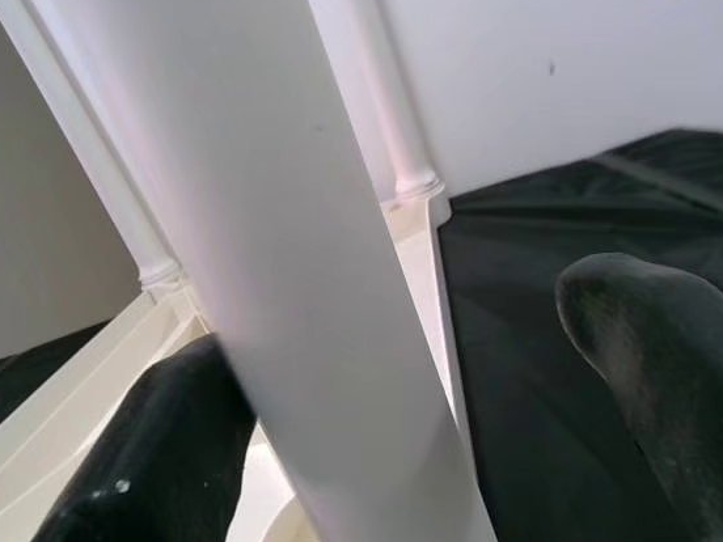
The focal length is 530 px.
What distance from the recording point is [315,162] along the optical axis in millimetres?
76

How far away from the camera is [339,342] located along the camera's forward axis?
8.0 centimetres

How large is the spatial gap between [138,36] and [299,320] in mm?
43

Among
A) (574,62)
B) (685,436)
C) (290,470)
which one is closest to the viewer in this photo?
(685,436)

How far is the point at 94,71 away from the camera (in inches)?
2.80

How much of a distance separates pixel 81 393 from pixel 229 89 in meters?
0.415

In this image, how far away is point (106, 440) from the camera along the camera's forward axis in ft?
0.213

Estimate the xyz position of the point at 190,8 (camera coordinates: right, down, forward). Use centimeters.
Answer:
(-2.1, -3.3, 6.6)

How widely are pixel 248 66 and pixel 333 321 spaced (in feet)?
0.122

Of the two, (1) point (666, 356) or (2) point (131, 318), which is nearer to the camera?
(1) point (666, 356)

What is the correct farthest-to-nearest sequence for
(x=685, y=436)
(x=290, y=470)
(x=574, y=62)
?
(x=574, y=62), (x=290, y=470), (x=685, y=436)

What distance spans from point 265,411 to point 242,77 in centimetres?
5.0

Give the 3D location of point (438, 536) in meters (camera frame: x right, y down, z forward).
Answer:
(0.013, 0.045, 0.089)

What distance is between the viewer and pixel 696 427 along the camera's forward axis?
0.206 feet

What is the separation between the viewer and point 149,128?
2.80 inches

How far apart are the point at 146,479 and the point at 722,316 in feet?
0.242

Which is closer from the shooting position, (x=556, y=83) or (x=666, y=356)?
(x=666, y=356)

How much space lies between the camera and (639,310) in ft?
0.248

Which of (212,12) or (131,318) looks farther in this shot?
(131,318)

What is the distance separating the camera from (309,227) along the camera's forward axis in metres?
0.076

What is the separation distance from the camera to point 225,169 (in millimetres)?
71

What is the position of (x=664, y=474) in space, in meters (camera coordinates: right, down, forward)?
(0.041, 0.027, 0.070)
